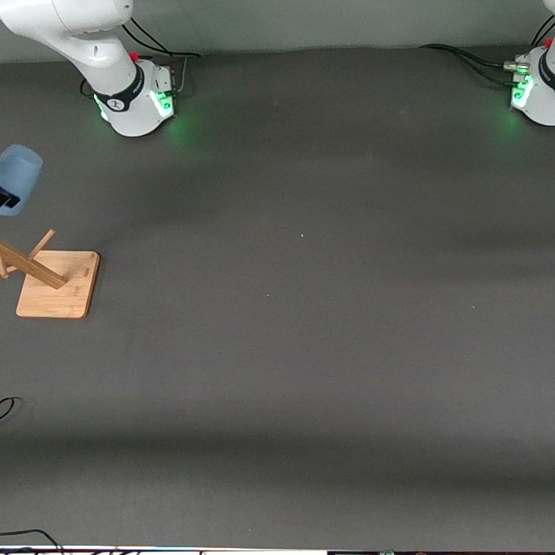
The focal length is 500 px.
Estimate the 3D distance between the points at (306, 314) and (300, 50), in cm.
72.8
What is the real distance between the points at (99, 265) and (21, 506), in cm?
50.6
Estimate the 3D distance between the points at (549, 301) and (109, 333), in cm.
94.8
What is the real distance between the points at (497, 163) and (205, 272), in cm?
72.9
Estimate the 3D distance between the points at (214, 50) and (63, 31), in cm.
45.5
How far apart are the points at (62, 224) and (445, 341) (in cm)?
92.4
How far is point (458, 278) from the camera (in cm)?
110.2
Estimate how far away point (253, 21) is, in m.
1.265
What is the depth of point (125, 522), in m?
0.956
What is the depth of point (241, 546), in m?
0.940
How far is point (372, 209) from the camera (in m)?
1.170
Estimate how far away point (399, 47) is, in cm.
132.9
